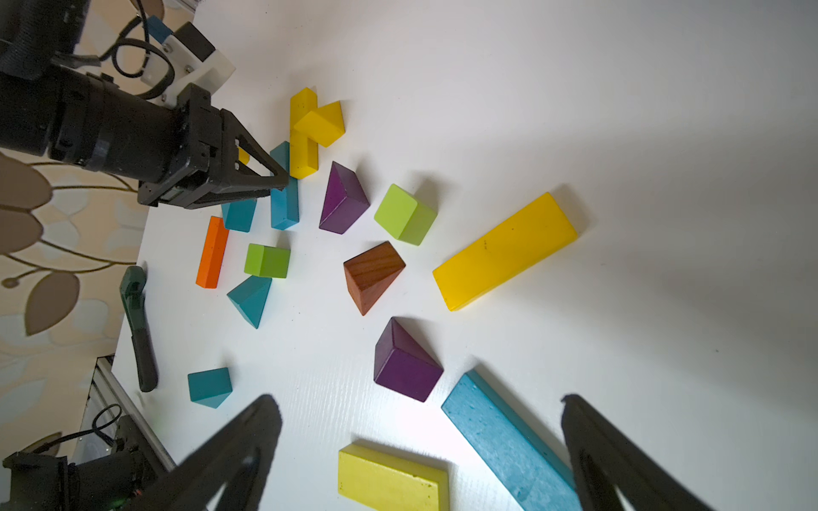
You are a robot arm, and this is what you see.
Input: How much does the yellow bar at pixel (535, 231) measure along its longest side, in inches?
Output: 3.5 in.
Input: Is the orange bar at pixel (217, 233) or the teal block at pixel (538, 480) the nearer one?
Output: The teal block.
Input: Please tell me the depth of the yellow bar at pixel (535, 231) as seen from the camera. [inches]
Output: 6.8 in.
